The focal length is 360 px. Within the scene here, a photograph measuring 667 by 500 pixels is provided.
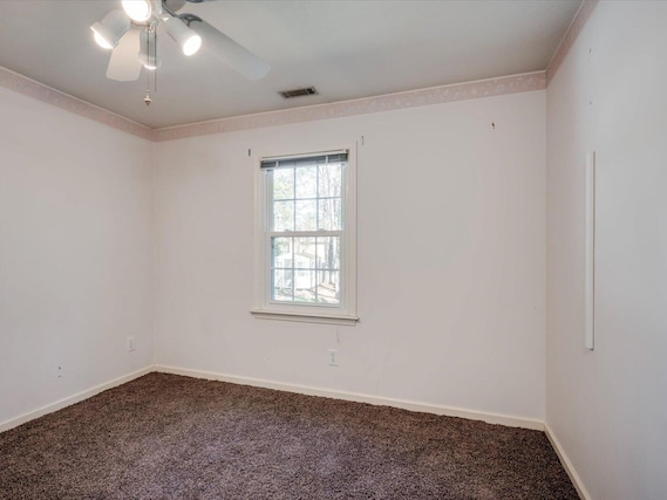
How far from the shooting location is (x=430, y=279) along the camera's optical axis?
2731mm

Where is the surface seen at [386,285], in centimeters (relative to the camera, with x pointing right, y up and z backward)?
(41, -28, -284)

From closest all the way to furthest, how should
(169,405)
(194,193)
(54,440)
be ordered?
(54,440)
(169,405)
(194,193)

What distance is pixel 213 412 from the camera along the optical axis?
2685 millimetres

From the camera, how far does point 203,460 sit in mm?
2079

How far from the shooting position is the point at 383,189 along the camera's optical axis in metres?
2.84

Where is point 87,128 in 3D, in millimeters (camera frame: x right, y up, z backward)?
(-2063, 1021, -2905)

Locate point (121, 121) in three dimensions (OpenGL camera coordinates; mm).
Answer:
(-1957, 1188, -3210)

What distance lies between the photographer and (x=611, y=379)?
1.54 meters

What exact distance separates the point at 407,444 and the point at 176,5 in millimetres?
2686

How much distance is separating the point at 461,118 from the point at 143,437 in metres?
3.13

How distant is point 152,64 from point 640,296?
2.20m

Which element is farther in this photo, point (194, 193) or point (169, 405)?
point (194, 193)

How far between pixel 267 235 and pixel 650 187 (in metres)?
2.58

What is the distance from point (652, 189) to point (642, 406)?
29.8 inches

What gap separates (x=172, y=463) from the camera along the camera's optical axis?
2046 mm

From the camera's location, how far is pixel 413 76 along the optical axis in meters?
2.54

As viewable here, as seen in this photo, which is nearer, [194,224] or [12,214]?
[12,214]

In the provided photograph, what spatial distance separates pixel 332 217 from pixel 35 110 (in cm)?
235

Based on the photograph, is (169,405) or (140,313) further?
(140,313)

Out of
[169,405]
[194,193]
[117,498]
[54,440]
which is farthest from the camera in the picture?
[194,193]

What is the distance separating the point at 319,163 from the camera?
9.96 feet

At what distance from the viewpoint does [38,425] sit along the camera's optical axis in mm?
2417
